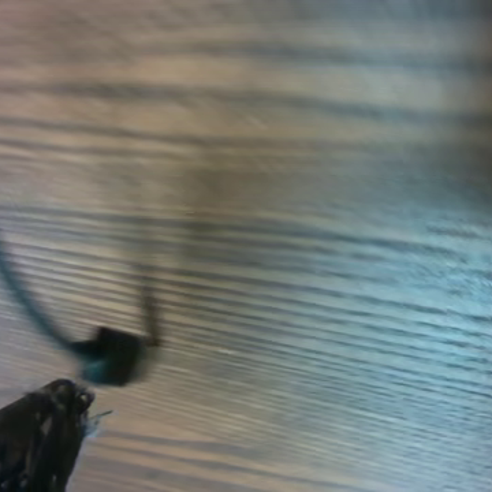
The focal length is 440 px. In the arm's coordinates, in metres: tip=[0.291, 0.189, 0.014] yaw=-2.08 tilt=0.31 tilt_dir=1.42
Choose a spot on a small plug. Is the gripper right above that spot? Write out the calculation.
Small plug: pixel (114, 357)
Where the gripper would land: (338, 333)
Error right in the picture ≈ -0.080 m
Error up in the picture ≈ -0.035 m
Picture right, in the arm's axes = (cos(yaw), sin(yaw)) = (cos(-2.08), sin(-2.08)) = (-0.487, -0.873)
Picture up, in the arm's axes = (-sin(yaw), cos(yaw)) = (0.873, -0.487)
Move = error right × picture right + error up × picture up = -0.080 × (-0.487, -0.873) + (-0.035) × (0.873, -0.487) = (0.008, 0.087) m
Target = tip + move = (0.291, 0.189) + (0.008, 0.087) = (0.299, 0.276) m
Distance to move = √(0.008² + 0.087²) = 0.087 m
Lined up (within 0.02 m)? 0.087 ≥ 0.02, so no
